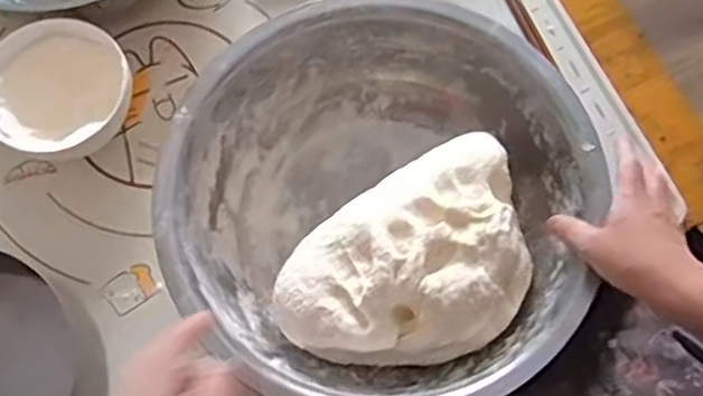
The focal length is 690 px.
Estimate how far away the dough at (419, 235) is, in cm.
55.6
